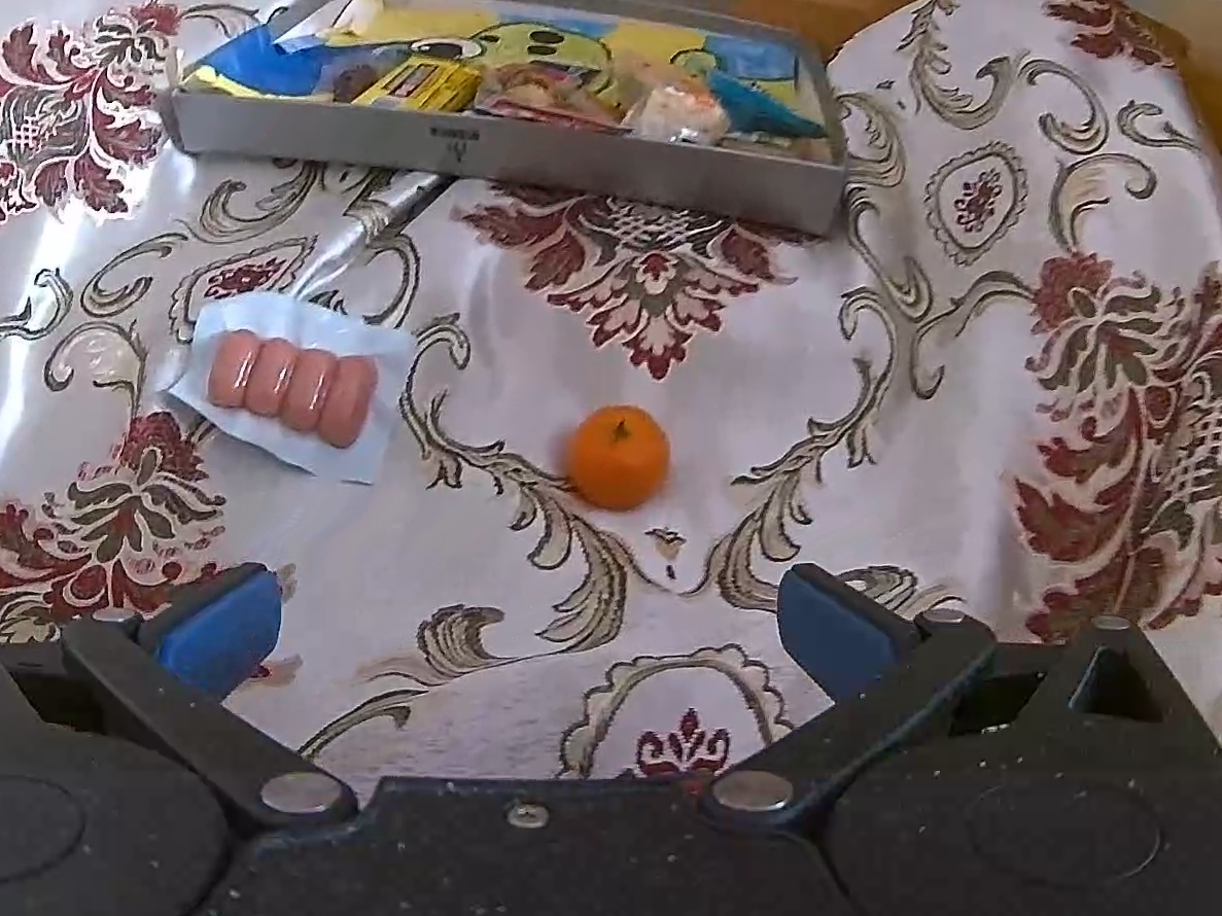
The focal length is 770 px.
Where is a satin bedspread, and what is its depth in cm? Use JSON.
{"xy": [418, 293], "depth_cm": 31.7}
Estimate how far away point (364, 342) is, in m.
0.300
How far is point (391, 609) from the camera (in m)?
0.226
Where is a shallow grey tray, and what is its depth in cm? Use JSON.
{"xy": [500, 154], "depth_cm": 35.2}
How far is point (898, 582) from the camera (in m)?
0.208
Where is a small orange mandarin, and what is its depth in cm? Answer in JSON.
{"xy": [617, 457], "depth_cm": 26.3}
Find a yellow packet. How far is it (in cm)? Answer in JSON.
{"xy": [418, 86], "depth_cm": 40.9}
